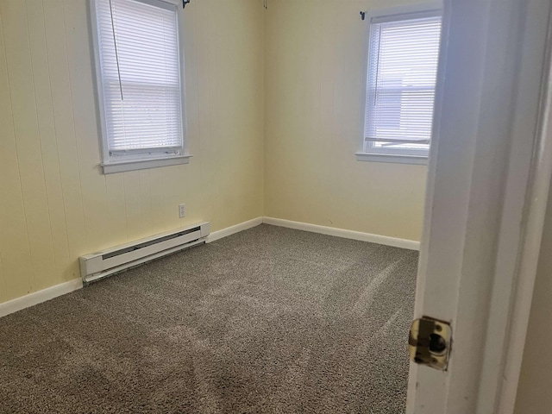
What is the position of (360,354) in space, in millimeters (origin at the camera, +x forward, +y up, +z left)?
(2146, -767, -443)

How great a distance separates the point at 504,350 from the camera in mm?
463

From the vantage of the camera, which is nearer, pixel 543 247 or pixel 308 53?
pixel 543 247

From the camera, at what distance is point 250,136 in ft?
14.6

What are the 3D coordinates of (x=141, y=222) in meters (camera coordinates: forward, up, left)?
(3.40, -0.13, 1.11)

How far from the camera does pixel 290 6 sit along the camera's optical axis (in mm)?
4145

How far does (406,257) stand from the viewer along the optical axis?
3646 mm

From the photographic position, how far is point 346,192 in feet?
13.7

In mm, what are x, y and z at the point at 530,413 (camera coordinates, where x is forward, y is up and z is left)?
(558, -280, -345)

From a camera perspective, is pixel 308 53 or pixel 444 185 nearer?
pixel 444 185

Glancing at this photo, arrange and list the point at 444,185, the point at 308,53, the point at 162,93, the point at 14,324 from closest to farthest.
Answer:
1. the point at 444,185
2. the point at 14,324
3. the point at 162,93
4. the point at 308,53

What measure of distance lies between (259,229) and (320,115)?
138cm

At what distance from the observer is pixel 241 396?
1828 millimetres

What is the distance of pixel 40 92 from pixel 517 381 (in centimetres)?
290

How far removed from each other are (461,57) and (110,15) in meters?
3.12

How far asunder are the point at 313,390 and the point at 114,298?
1570mm

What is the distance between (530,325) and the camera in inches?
20.4

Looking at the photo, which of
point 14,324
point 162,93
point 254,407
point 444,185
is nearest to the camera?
point 444,185

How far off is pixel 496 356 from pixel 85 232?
300 centimetres

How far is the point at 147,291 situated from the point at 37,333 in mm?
731

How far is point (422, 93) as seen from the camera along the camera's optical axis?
3611 mm

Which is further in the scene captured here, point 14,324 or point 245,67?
point 245,67

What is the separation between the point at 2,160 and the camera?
97.0 inches
